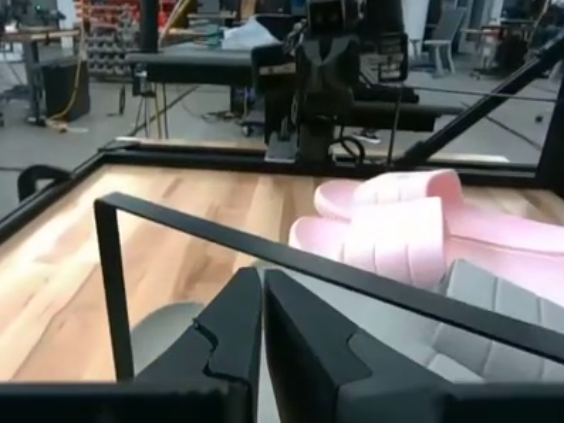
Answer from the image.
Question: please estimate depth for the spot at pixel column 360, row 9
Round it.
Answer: The spot at pixel column 360, row 9 sits about 0.54 meters away.

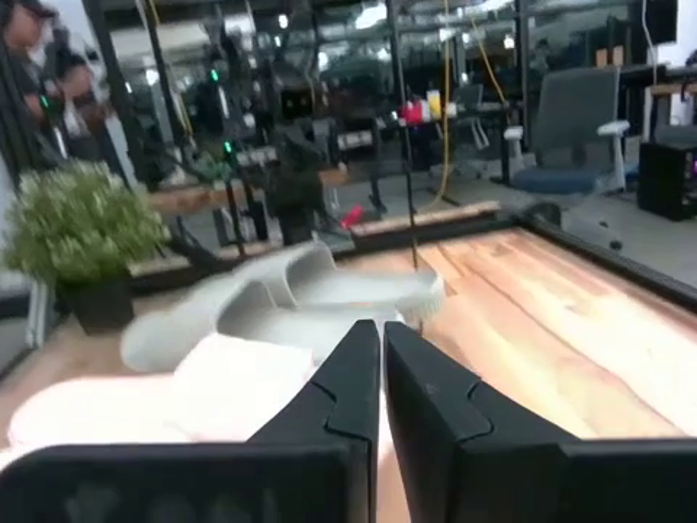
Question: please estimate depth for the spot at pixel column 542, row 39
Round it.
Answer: The spot at pixel column 542, row 39 sits about 4.46 meters away.

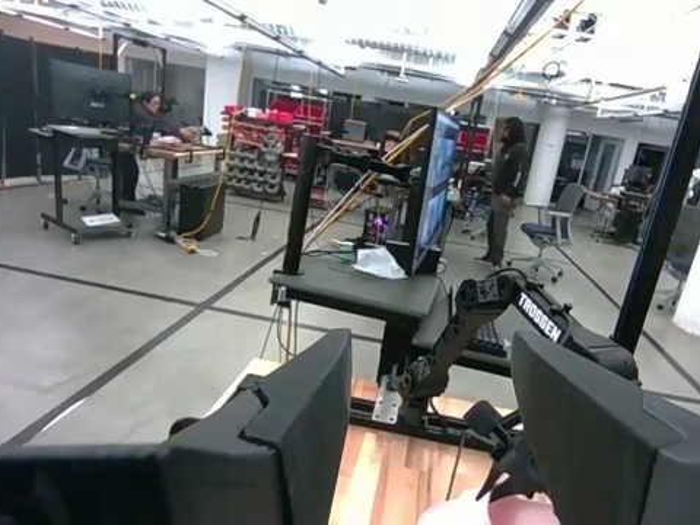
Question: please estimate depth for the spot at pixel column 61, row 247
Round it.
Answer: The spot at pixel column 61, row 247 sits about 4.26 meters away.

